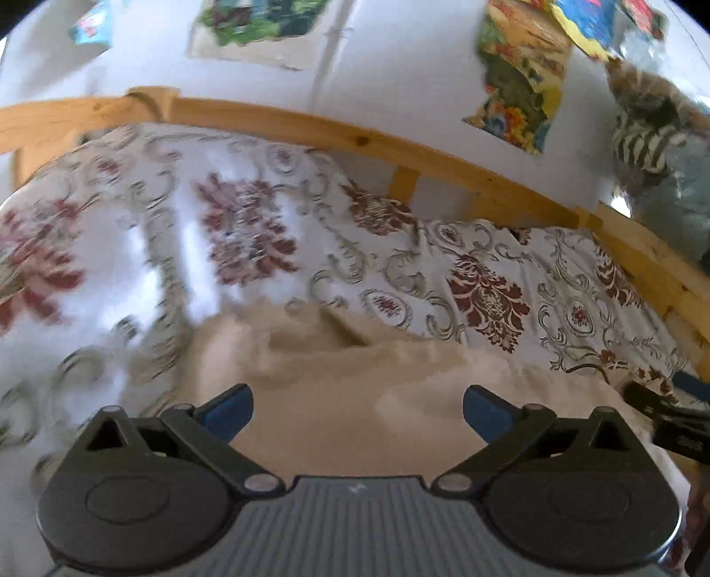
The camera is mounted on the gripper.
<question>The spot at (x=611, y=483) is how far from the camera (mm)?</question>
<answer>47 millimetres</answer>
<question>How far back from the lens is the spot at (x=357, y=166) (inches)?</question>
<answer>23.2 inches</answer>
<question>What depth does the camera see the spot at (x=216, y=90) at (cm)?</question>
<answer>50.1 centimetres</answer>
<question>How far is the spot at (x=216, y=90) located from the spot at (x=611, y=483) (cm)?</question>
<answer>73.1 centimetres</answer>
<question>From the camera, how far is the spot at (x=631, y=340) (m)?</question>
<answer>0.452 metres</answer>
